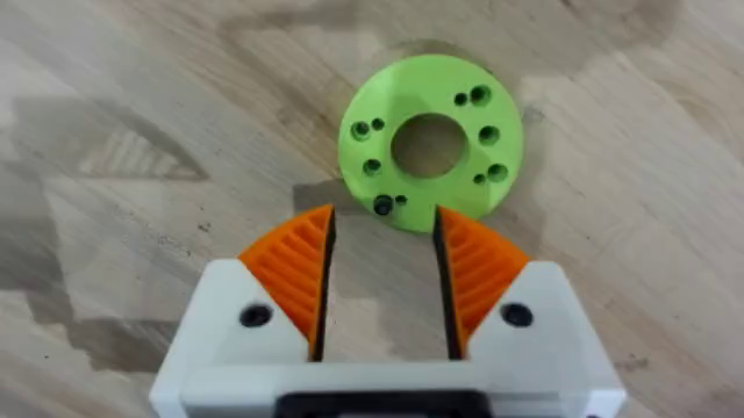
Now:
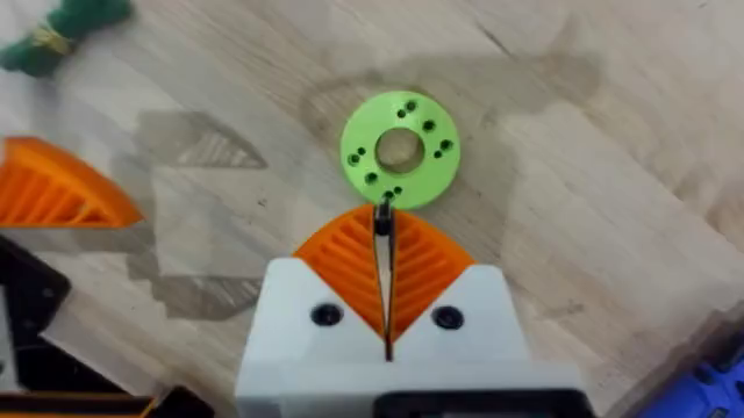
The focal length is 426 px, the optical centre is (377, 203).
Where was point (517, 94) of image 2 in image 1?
[582, 72]
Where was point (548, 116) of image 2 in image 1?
[625, 106]
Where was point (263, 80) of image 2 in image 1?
[191, 50]
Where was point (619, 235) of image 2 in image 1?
[709, 273]
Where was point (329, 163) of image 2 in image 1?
[300, 174]
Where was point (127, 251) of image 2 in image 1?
[26, 288]
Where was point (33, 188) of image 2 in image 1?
out of view
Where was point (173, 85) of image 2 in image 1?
[56, 57]
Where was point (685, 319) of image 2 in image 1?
out of view
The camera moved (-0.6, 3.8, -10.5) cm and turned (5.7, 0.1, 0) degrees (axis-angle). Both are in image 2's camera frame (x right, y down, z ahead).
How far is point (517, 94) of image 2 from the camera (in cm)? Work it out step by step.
Match in image 1: (582, 72)
Lens distortion: small
Without the rotation = (582, 72) rotated by (-5.7, -0.1, 0) degrees = (576, 117)
Disparity in x = 576 - 517 = 59 px
Pixels from centre = 576 - 377 = 199 px
Depth = (focal length * move right - pixels from centre * move ahead) / disparity = (426 * (-0.6) - 199 * (-10.5)) / 59 = (-255.6 - (-2089.5)) / 59 = 1833.9 / 59 = 31.1 cm
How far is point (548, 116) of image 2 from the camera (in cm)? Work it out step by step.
Match in image 1: (625, 106)
Lens distortion: small
Without the rotation = (625, 106) rotated by (-5.7, -0.1, 0) degrees = (620, 150)
Disparity in x = 620 - 548 = 72 px
Pixels from centre = 620 - 377 = 243 px
Depth = (focal length * move right - pixels from centre * move ahead) / disparity = (426 * (-0.6) - 243 * (-10.5)) / 72 = (-255.6 - (-2551.5)) / 72 = 2295.9 / 72 = 31.9 cm
